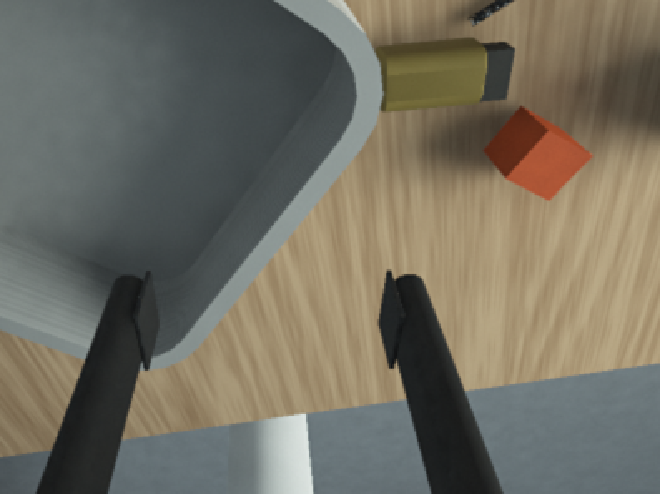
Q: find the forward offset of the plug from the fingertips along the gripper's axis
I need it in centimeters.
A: 7.3 cm more.
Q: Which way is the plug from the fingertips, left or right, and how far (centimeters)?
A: 6.1 cm to the right to line up with the plug.
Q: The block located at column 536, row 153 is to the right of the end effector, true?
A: yes
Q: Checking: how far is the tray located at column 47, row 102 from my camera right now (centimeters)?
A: About 19.3 cm from the camera.
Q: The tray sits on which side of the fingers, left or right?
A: Looks like left.
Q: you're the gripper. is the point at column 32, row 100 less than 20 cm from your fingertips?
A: yes
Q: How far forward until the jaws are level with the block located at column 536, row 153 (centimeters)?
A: 7.1 cm or so.
